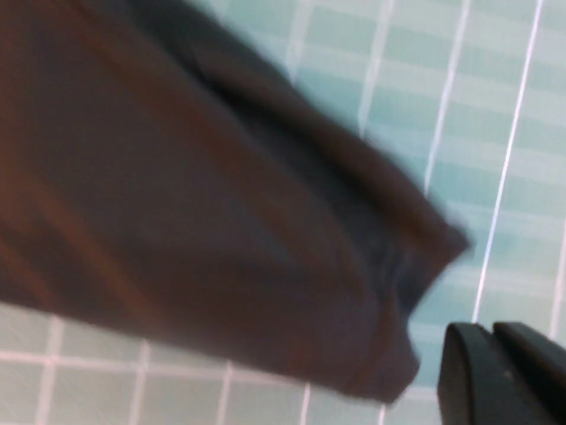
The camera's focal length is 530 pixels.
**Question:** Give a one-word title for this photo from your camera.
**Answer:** Fabric

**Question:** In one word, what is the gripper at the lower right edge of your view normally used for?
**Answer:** Grasping

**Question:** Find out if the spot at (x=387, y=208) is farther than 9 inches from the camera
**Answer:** yes

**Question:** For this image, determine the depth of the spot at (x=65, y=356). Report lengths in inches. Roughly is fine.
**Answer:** 11

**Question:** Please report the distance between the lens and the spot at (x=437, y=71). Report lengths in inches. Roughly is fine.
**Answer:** 11

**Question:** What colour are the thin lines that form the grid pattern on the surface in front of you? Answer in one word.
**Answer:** White

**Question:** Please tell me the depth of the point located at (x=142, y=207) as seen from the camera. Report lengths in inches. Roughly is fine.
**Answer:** 10

